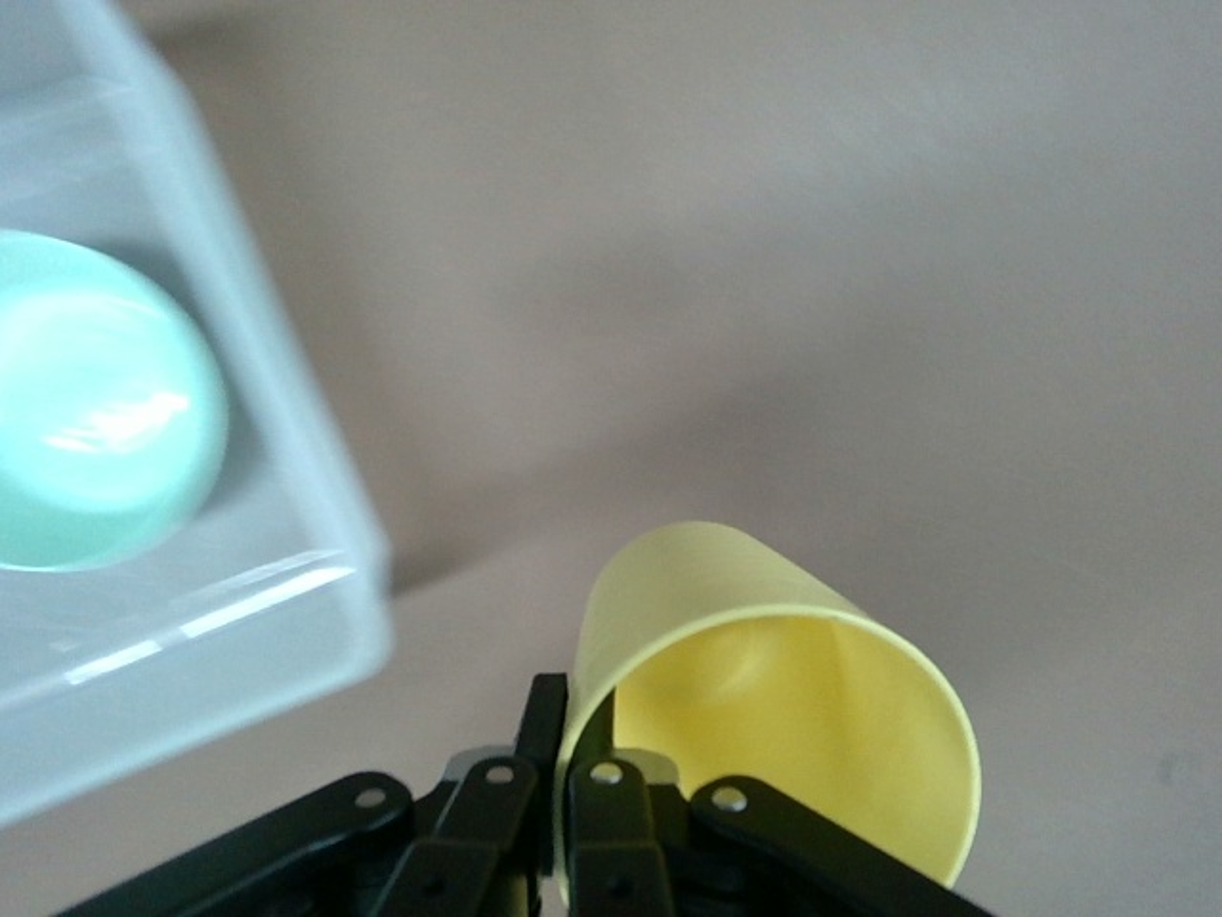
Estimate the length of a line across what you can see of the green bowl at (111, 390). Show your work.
True span ≈ 12.4 cm
Opposite edges: (113, 260), (113, 560)
Apparent span = 560 − 260 = 300 px
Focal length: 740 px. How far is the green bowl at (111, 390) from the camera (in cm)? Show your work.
Depth = focal length × true span ÷ apparent span = 740 × 12.4 ÷ 300 = 30.6 cm
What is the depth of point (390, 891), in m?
0.085
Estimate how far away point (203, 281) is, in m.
0.303
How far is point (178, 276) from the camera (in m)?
0.301
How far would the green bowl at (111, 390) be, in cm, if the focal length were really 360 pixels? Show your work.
Depth = focal length × true span ÷ apparent span = 360 × 12.4 ÷ 300 = 14.9 cm
